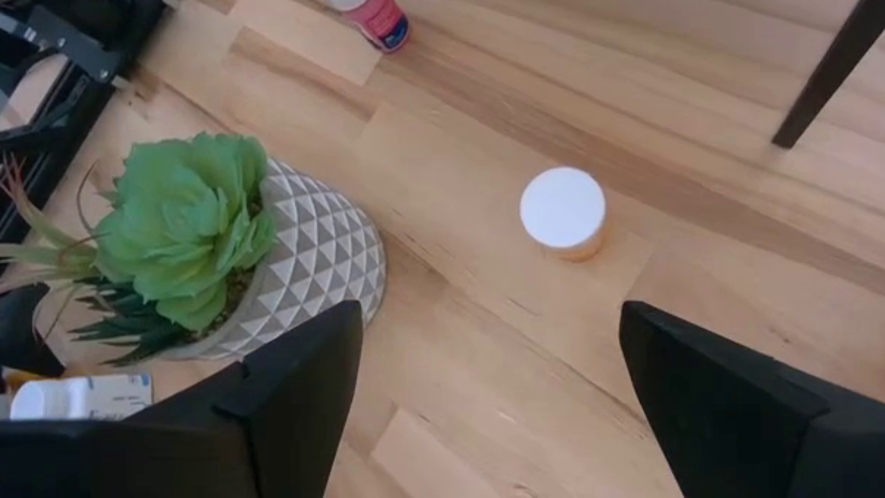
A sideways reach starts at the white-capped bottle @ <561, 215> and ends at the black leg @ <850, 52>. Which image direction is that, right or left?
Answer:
right
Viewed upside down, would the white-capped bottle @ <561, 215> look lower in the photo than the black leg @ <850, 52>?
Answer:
no
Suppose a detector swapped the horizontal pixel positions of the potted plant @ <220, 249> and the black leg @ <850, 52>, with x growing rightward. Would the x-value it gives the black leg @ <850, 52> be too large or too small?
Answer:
too small
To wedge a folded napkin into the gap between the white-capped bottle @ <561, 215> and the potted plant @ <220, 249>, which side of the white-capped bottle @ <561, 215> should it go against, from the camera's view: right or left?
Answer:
left
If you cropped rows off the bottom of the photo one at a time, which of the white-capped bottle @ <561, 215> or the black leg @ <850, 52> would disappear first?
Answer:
the white-capped bottle
